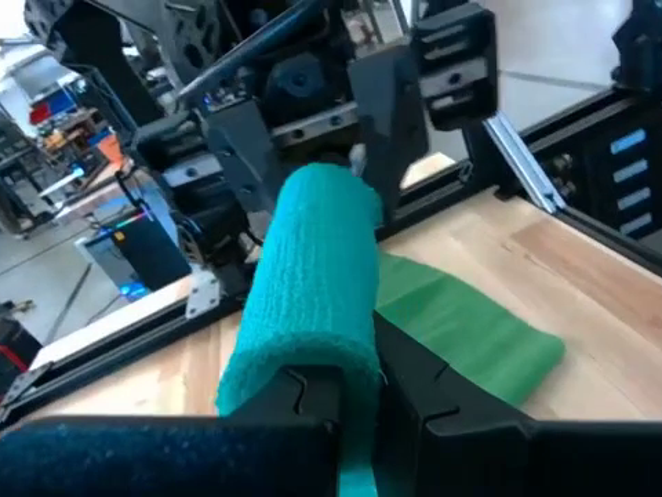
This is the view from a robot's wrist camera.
Range to the spot at pixel 415,359? I need it in cm. Roughly is fine. Answer in a sentence. Answer: It's about 8 centimetres away.
How far away does the spot at pixel 152,412 sit from the point where this was shot? I need it in cm. Roughly is fine. Tell me briefly. Answer: Maybe 49 centimetres.
Could you figure out which of the spot at pixel 362,425 and the spot at pixel 533,246 is farther away? Tell me briefly. Answer: Farther: the spot at pixel 533,246
The spot at pixel 42,327 farther than the spot at pixel 381,141 by? I need it in cm. Roughly is fine. Answer in a sentence. Answer: I'd say 276 centimetres.
